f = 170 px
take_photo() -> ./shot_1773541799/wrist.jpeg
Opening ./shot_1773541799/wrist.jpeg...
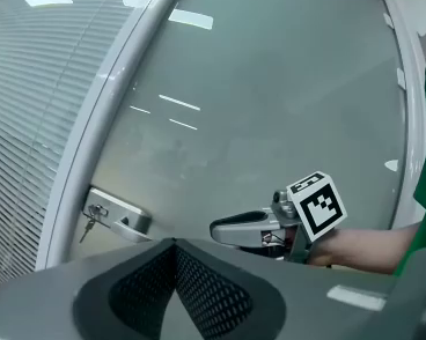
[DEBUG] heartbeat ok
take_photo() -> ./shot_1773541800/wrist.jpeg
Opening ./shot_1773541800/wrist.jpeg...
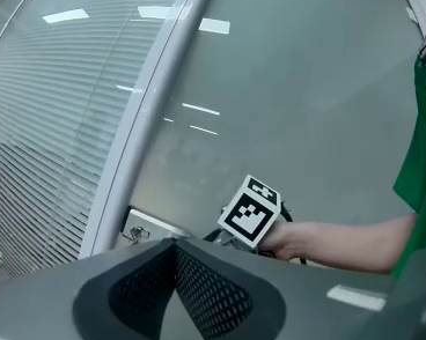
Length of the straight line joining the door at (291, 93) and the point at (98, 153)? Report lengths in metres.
0.451 meters
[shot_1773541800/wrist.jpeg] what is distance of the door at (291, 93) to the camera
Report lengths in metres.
0.363 meters
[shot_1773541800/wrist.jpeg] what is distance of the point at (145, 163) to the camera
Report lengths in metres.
0.365 meters
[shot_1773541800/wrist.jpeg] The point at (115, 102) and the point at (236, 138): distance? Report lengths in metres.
0.286 meters
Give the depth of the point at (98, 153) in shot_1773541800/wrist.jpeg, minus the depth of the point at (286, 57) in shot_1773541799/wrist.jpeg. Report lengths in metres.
-0.054 meters
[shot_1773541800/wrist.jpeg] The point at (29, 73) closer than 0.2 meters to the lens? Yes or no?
no
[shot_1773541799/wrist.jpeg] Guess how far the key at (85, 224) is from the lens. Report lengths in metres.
0.333 meters
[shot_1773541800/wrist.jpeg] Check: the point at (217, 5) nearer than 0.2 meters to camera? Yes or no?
no
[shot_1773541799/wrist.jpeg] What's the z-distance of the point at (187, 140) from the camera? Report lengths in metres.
0.369 meters
